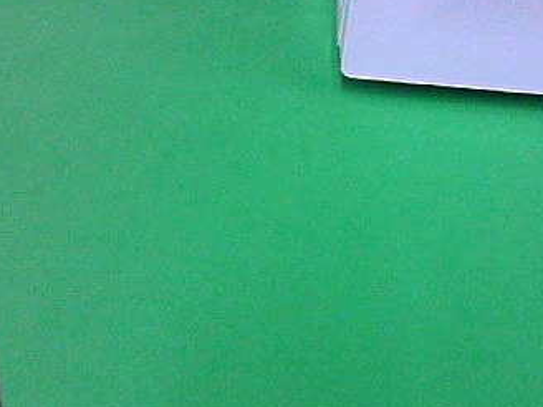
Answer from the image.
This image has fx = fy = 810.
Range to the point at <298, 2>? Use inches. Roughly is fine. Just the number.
23
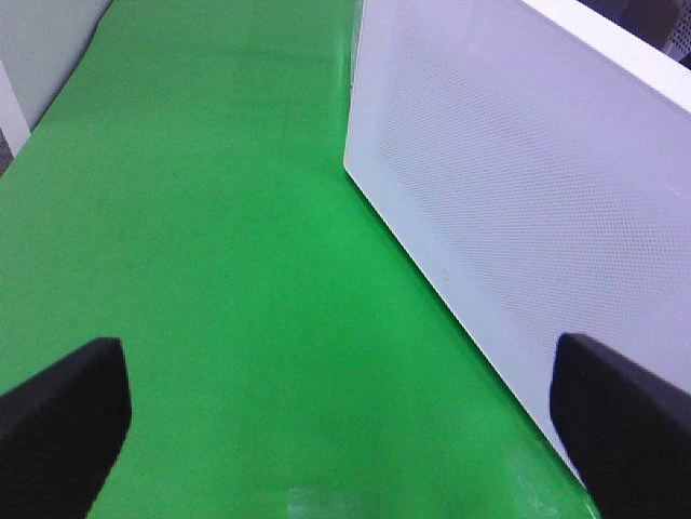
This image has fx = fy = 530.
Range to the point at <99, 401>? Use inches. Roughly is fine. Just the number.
4
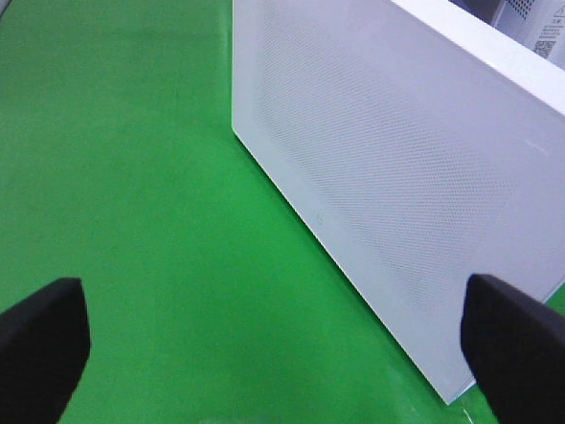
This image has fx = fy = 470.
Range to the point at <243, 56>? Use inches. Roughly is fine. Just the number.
18
